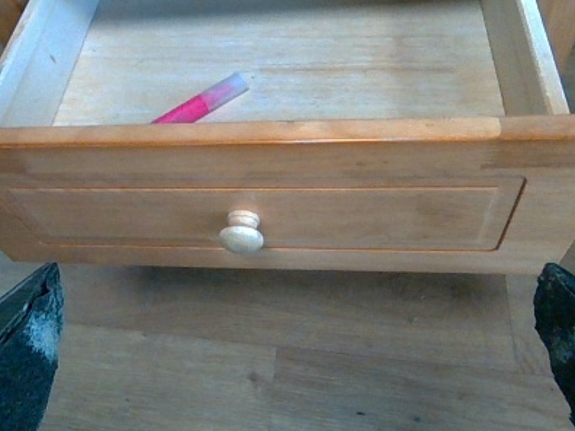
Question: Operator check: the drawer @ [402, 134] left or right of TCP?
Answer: right

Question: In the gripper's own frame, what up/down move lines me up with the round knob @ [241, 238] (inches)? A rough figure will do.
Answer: down: 5 inches

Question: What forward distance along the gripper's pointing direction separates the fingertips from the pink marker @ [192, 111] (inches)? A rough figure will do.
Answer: 12 inches

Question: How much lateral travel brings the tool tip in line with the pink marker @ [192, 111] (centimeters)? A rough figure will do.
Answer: left: 4 centimeters

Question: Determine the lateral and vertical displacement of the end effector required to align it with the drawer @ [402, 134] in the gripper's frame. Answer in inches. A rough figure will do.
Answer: right: 3 inches and down: 2 inches

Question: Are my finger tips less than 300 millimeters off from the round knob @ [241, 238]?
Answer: yes

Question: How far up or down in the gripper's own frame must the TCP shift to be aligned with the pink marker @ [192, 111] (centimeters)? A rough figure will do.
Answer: down: 12 centimeters

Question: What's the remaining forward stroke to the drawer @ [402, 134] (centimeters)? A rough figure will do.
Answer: 15 centimeters

